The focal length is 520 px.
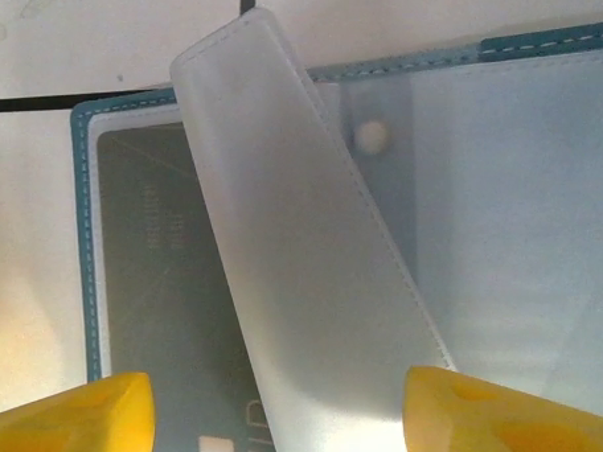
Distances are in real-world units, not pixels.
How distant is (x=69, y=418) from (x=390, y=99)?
0.08 m

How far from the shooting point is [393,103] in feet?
0.33

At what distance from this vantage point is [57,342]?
0.479ft

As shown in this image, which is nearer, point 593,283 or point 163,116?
point 593,283

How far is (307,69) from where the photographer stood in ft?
0.37

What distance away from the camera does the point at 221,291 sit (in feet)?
0.37

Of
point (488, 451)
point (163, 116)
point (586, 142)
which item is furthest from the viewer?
point (163, 116)

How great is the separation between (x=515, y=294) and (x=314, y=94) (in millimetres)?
53

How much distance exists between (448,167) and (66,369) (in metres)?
0.12

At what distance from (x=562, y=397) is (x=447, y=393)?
2.8 cm

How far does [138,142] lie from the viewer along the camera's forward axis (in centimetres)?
11.6

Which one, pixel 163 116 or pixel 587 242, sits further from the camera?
pixel 163 116

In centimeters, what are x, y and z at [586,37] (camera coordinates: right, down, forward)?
(4.9, -3.3, 9.2)

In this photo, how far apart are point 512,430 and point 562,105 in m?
0.05

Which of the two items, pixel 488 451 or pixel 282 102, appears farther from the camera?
pixel 282 102

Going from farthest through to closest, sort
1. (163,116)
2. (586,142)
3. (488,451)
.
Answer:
(163,116)
(586,142)
(488,451)

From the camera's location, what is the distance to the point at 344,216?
4.02 inches

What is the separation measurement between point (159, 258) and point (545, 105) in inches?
3.26

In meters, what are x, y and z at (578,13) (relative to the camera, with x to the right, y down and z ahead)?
(0.050, -0.038, 0.095)

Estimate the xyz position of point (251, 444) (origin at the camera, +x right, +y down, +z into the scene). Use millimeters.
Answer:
(-11, 47, 113)

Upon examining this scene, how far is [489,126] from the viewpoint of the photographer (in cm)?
9.5

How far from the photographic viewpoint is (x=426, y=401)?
8.3 centimetres

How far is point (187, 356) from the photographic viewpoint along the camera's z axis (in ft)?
0.38
